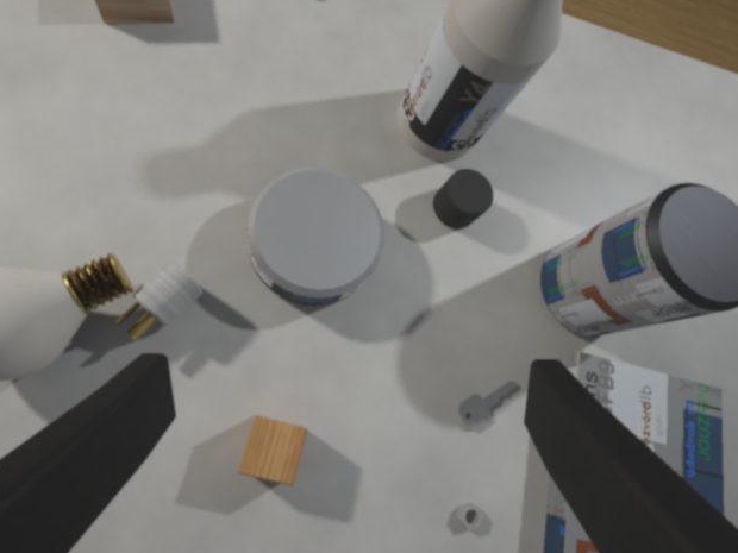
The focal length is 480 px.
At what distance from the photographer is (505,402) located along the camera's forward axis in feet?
1.072

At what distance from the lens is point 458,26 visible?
259 millimetres

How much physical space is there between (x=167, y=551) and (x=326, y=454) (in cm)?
9.9

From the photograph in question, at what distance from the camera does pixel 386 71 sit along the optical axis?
1.224ft

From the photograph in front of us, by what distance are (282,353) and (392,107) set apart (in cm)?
20.3

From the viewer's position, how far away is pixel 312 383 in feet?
0.988

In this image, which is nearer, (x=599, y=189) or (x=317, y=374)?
(x=317, y=374)

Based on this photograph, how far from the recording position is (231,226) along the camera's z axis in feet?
1.032

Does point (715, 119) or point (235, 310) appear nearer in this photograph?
point (235, 310)

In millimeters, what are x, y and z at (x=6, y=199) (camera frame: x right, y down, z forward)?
(-220, -47, 288)

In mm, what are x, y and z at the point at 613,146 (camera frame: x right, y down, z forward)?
(207, -110, 406)

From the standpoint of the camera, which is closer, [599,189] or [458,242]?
[458,242]

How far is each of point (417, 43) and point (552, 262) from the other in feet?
0.677

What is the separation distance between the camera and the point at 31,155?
29.7 cm

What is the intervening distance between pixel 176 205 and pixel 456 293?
19.8 centimetres

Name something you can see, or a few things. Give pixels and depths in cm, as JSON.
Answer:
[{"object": "bottle", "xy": [477, 66], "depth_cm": 26.6}, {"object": "can", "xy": [650, 264], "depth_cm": 25.6}, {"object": "bulb", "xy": [42, 312], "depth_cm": 23.4}, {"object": "nut", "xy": [475, 519], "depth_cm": 29.9}, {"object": "cylinder", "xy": [463, 199], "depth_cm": 32.6}, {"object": "cube", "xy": [273, 450], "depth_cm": 25.8}]

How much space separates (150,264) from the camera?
29.7 centimetres

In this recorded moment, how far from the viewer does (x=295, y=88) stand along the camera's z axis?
1.153ft
